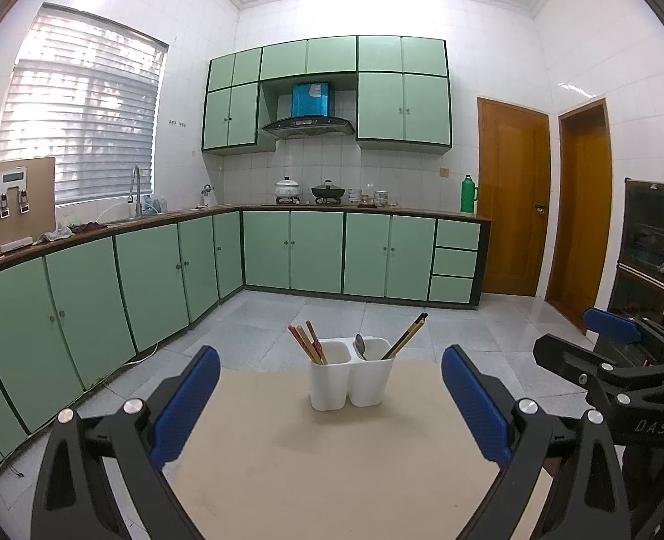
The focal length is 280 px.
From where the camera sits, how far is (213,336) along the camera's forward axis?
1648mm

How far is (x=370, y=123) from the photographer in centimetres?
200.4

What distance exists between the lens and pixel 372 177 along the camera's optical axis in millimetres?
2554

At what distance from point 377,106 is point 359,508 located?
236.7 cm

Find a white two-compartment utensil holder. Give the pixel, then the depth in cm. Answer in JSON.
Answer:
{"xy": [351, 379], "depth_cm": 45.7}

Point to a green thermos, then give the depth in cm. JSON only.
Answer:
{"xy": [467, 194], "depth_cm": 207.6}

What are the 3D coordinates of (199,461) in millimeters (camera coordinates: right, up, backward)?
(-205, -296, -318)

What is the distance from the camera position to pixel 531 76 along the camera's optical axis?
72.39 inches

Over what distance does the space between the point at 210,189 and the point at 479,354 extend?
2643 mm

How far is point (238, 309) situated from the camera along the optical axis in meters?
2.083

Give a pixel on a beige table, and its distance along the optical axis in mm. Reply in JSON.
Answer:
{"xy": [284, 465], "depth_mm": 338}

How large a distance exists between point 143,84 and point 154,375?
6.834ft

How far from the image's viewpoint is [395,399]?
49.5cm

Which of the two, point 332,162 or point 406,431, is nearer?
point 406,431

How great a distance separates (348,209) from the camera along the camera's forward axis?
7.035 feet

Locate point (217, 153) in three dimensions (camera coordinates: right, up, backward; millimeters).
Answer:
(-1198, 1220, -2567)

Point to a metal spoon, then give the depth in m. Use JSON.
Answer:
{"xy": [359, 345], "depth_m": 0.467}

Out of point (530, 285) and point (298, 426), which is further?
point (530, 285)

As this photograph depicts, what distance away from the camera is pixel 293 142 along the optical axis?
2.611 metres

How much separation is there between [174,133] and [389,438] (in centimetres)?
259.2

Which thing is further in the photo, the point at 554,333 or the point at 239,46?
the point at 239,46

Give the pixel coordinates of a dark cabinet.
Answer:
(651, 248)
